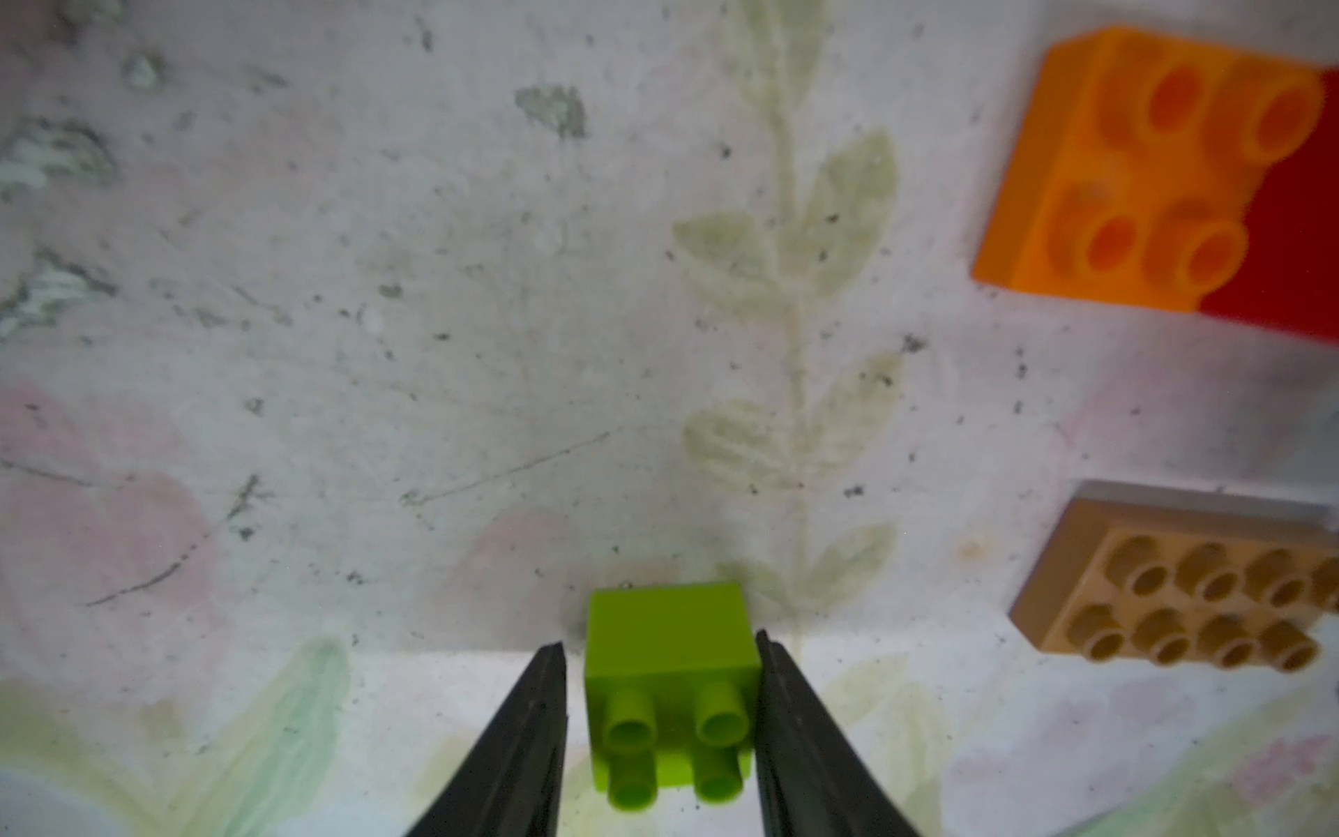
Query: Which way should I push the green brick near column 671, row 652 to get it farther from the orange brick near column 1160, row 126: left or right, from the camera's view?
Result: left
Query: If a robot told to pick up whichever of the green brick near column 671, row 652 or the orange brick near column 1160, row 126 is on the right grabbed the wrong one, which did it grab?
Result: the green brick
